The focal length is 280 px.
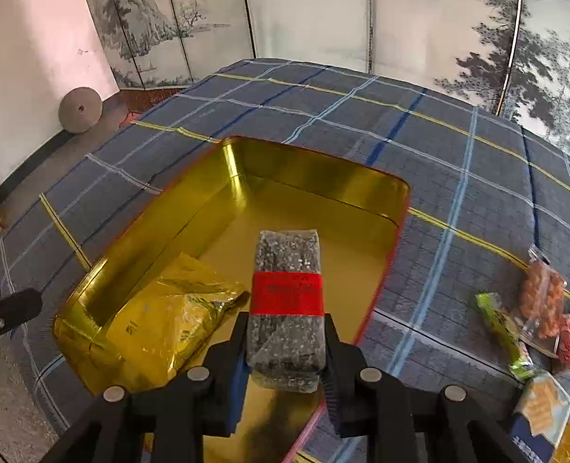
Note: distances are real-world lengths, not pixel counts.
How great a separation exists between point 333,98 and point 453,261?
321 mm

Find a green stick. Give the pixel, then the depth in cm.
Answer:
[502, 332], 14.9 cm

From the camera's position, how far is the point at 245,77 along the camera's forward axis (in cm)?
51.8

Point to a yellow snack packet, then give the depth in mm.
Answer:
[178,319], 172 mm

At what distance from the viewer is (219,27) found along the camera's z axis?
1.02 m

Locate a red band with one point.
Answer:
[287,295]

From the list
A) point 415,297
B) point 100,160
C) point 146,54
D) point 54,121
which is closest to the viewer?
point 415,297

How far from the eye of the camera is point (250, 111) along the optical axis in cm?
40.1

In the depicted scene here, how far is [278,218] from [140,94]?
6.640ft

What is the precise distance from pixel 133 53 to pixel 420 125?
73.68 inches

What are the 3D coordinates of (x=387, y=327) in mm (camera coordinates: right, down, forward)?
(71, 65, 177)

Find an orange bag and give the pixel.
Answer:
(540, 300)

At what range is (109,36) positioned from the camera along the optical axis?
1334mm

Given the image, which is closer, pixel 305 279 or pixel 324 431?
pixel 305 279

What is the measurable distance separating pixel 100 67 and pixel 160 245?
121.22 inches

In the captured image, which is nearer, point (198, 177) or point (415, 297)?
point (415, 297)

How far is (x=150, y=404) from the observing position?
0.210 feet

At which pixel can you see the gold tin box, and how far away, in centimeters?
[315,176], 24.5 centimeters

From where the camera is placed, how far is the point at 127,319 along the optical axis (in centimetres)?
17.4

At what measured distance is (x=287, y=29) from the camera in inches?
35.83

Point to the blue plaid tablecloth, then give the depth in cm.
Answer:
[448, 143], 31.8 cm

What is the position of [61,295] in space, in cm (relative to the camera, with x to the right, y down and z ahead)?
(-22.1, 6.0, 21.0)

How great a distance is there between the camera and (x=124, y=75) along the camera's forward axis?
1603mm
